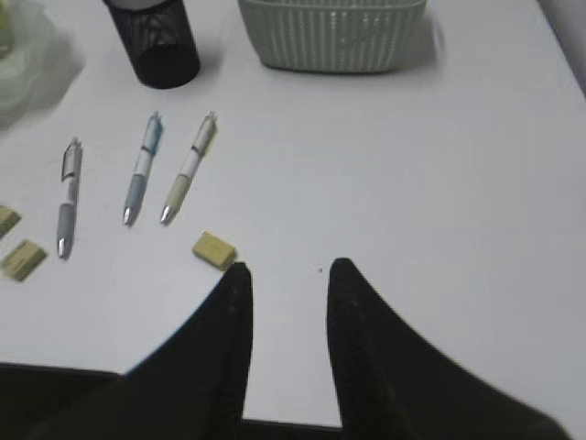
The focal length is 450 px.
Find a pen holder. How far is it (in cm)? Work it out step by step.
Pixel: (153, 27)
Opposite edges: (125, 48), (189, 29)
Size in the image = √((189 − 125)² + (48 − 29)²) = 67 px
Actual size ≈ 7.2 cm
Depth = focal length × actual size / size in the image = 450 × 7.2 / 67 = 48.4 cm
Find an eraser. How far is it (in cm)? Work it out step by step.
Pixel: (214, 251)
Opposite edges: (209, 262), (221, 240)
Size in the image = √((221 − 209)² + (262 − 240)²) = 25 px
Actual size ≈ 2.1 cm
Depth = focal length × actual size / size in the image = 450 × 2.1 / 25 = 37.8 cm
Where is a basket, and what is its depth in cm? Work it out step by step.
Pixel: (309, 36)
Opposite edges: (249, 36), (410, 36)
Size in the image = 410 − 249 = 161 px
Actual size ≈ 17.6 cm
Depth = focal length × actual size / size in the image = 450 × 17.6 / 161 = 49.2 cm
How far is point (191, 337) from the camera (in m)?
0.081
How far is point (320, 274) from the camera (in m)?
0.372
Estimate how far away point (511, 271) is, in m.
0.367
